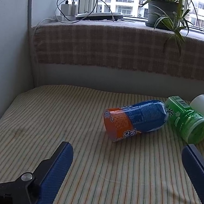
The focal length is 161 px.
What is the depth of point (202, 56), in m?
0.461
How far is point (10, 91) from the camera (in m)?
0.405
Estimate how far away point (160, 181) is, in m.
0.239
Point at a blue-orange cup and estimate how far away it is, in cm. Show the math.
Pixel: (135, 120)
Opposite edges: (132, 104), (139, 133)
Size in the image = √((139 − 132)² + (133 − 104)²) = 30 px
Actual size ≈ 5.8 cm
Distance from the camera = focal length × actual size / size in the image = 161 × 5.8 / 30 = 31.1 cm
